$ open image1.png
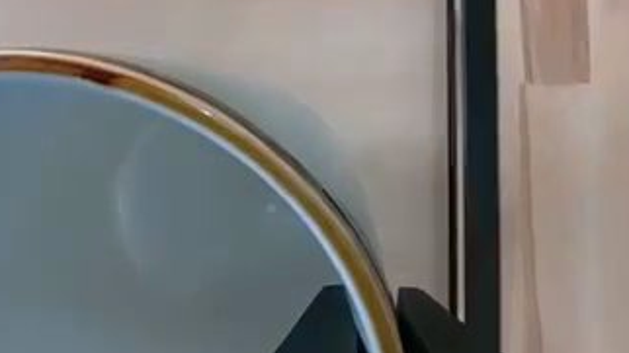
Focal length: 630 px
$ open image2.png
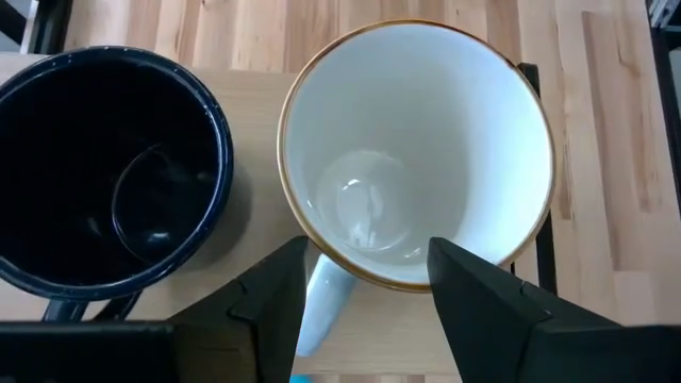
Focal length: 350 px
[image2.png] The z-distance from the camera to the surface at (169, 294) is 21.1 centimeters.
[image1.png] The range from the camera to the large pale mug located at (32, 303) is 11.1 centimeters.
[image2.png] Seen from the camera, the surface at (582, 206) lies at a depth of 40.0 centimeters.
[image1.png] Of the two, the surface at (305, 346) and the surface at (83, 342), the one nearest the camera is the surface at (305, 346).
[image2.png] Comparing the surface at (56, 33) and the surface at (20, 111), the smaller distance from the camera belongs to the surface at (20, 111).
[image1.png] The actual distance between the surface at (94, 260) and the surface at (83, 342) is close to 1.6 centimeters.
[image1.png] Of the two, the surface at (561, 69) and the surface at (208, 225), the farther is the surface at (561, 69).
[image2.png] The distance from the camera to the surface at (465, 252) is 9.1 centimeters.
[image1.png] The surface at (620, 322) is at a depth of 35.6 centimeters.
